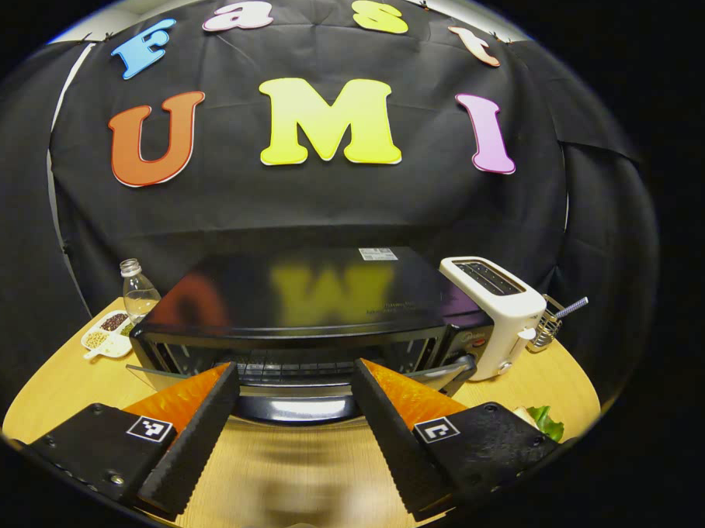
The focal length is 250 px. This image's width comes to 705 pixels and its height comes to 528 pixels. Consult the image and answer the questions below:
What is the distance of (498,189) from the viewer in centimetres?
58.8

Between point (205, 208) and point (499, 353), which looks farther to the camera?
point (205, 208)

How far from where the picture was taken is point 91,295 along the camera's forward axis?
0.428 metres

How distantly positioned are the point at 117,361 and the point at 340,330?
407 mm

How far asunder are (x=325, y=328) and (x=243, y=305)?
74mm

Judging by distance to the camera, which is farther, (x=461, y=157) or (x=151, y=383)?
(x=461, y=157)

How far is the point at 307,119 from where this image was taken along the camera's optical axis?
0.458 metres

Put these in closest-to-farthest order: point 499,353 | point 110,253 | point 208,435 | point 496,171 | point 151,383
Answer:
point 208,435
point 151,383
point 499,353
point 110,253
point 496,171

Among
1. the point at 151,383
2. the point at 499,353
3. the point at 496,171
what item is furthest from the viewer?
the point at 496,171

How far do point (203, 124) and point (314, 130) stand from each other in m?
0.256

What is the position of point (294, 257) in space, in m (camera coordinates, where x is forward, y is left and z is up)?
(0.292, 0.069, 0.009)

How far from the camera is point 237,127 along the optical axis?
1.396 ft

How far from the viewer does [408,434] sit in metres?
0.070

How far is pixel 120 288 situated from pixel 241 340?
2.113ft

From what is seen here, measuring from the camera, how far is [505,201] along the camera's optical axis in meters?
0.603

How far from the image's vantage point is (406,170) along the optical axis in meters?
0.534

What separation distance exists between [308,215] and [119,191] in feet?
1.616

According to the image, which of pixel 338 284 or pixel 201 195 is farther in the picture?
pixel 201 195

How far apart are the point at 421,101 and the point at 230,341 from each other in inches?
27.16

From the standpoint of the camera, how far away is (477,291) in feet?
0.986

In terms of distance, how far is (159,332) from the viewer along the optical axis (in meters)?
0.134

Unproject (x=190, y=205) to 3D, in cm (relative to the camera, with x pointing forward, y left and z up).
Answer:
(45.2, 35.4, 15.4)

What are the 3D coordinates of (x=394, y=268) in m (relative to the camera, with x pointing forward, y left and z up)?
(0.271, -0.047, -0.006)
